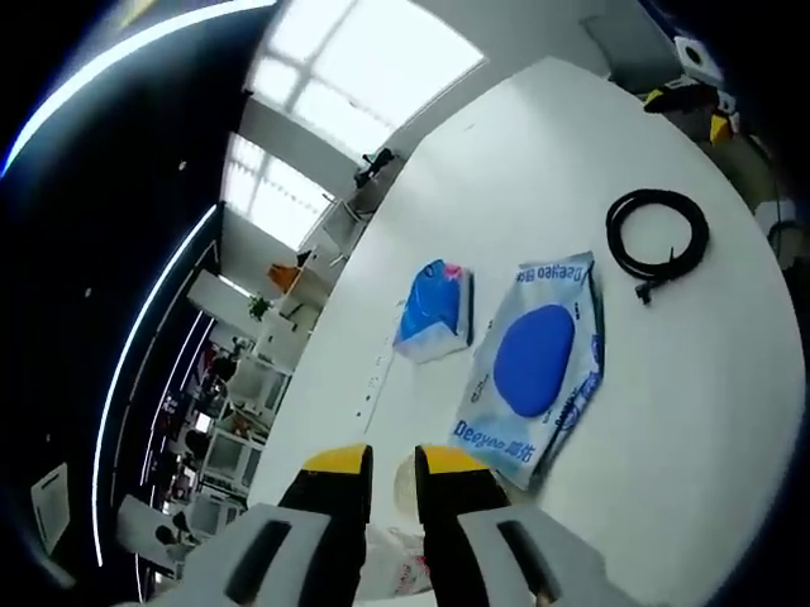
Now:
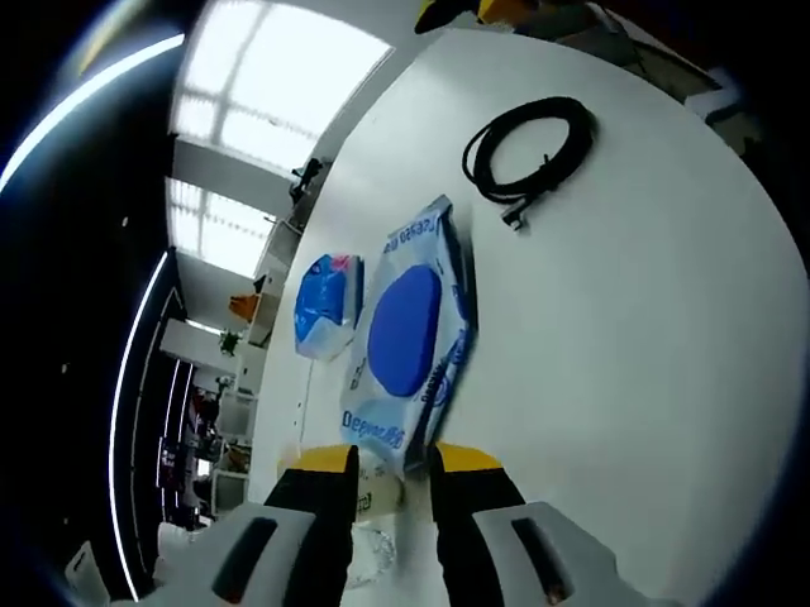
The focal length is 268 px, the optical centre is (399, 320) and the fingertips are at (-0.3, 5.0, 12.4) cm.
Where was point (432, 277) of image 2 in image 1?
[568, 320]
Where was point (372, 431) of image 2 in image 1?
[492, 444]
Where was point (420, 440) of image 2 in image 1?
[545, 457]
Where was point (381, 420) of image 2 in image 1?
[501, 435]
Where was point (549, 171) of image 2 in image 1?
[675, 265]
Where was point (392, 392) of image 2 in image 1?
[518, 412]
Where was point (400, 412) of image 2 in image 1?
[524, 431]
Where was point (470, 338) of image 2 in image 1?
[598, 380]
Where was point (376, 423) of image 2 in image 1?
[495, 436]
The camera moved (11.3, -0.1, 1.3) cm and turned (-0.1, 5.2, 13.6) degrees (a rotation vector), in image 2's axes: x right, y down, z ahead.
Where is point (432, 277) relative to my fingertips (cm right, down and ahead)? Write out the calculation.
In image 1: (568, 320)
Lens distortion: too large to triangulate
Estimated depth ≈ 22.2 cm
Right of the camera = (x − centre x) × depth ÷ focal length = (432 − 399) × 22.2 ÷ 268 = 2.7 cm
Down from the camera = (y − centre y) × depth ÷ focal length = (277 − 320) × 22.2 ÷ 268 = -3.6 cm
Offset = (right, down, depth) − fingertips = (2.7, -3.6, 22.2) − (-0.3, 5.0, 12.4) = (3.0, -8.6, 9.8) cm
Between the fingers? no
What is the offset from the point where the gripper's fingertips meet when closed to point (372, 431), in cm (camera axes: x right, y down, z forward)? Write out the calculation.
In image 1: (492, 444)
Lens distortion: too large to triangulate
Estimated depth ≈ 21.3 cm
Right of the camera ≈ -2.3 cm
Down from the camera ≈ 9.5 cm
Offset = (right, down, depth) − fingertips = (-2.3, 9.5, 21.3) − (-0.3, 5.0, 12.4) = (-2.0, 4.5, 8.9) cm
Between the fingers? no
